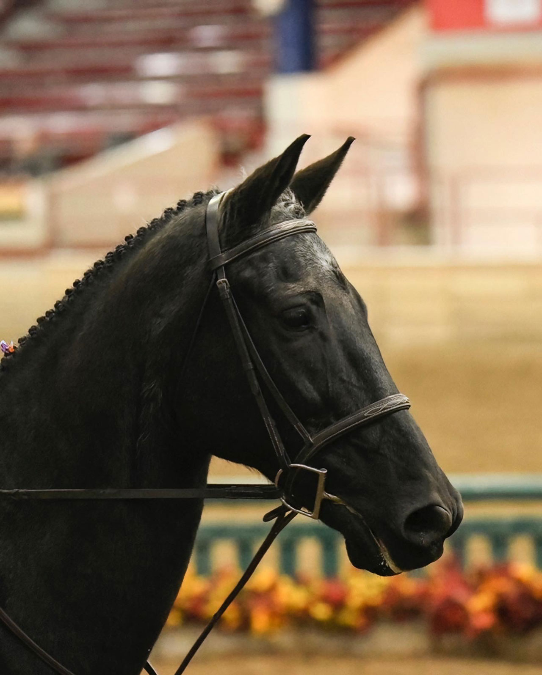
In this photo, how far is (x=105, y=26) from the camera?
50.2 meters

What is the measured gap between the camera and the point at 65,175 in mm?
28375

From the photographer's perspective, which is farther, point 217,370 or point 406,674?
point 406,674

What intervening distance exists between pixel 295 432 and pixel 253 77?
1981 inches

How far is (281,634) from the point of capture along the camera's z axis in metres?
10.4

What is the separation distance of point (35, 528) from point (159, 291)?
0.55 metres

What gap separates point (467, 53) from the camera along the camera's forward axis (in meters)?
25.9

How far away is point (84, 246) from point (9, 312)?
2692 millimetres

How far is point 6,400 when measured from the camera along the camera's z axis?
4000 millimetres

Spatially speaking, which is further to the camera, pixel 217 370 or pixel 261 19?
pixel 261 19

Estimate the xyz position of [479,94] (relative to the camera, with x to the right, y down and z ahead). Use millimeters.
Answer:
(2926, -3413, 26234)

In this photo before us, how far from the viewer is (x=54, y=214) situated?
2430cm

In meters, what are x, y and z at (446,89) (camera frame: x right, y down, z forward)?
(2.48, -3.50, 26.37)

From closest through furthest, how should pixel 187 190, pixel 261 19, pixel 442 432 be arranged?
pixel 442 432 → pixel 187 190 → pixel 261 19

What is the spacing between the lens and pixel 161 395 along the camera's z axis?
12.5ft

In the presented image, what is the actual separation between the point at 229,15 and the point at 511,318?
95.3ft

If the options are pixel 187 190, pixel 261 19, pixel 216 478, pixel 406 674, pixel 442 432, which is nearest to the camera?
pixel 406 674

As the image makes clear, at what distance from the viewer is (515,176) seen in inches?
1011

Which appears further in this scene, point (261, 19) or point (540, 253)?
point (261, 19)

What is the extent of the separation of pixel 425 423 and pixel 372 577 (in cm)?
878

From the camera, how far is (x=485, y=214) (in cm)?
2516

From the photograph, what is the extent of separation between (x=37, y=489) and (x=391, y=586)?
22.5ft

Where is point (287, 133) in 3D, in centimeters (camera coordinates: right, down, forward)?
(23, -290, 2650)
